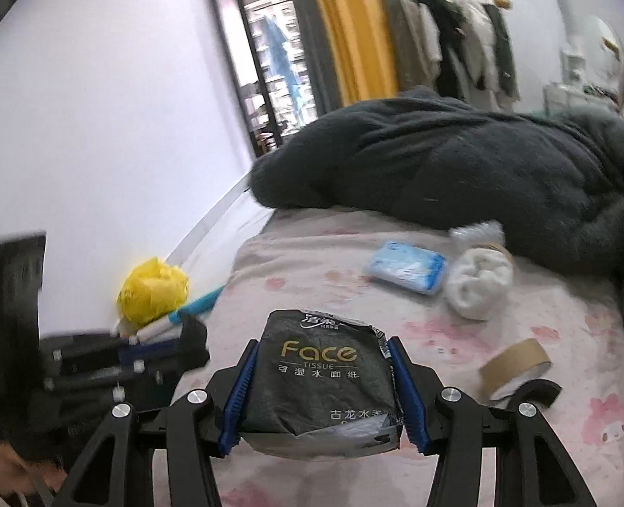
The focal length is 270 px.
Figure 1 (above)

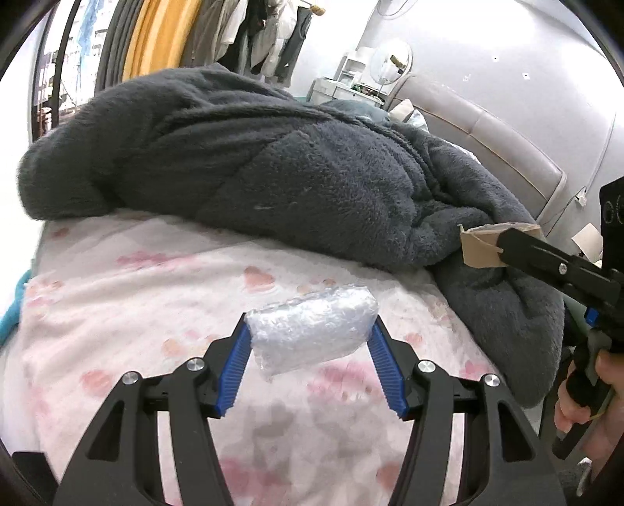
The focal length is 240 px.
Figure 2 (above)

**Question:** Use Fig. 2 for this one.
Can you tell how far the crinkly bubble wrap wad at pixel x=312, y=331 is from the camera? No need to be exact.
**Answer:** 0.1 m

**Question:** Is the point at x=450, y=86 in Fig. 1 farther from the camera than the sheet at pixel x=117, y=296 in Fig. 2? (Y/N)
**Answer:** Y

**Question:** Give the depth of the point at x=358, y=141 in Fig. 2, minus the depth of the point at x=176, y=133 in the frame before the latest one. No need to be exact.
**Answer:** -1.1 m

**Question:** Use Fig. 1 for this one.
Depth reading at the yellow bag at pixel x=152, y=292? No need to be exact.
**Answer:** 1.0 m

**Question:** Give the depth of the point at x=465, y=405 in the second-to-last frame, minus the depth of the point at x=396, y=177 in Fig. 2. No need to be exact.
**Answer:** -0.2 m

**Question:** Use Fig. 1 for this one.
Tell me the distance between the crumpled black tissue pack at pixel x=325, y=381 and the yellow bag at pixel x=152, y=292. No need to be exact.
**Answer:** 1.1 m

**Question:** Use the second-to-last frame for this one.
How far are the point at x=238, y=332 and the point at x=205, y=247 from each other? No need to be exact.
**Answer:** 1.3 m

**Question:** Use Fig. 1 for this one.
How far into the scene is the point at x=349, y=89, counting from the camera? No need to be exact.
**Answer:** 1.6 m

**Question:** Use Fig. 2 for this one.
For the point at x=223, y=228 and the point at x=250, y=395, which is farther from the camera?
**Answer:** The point at x=223, y=228

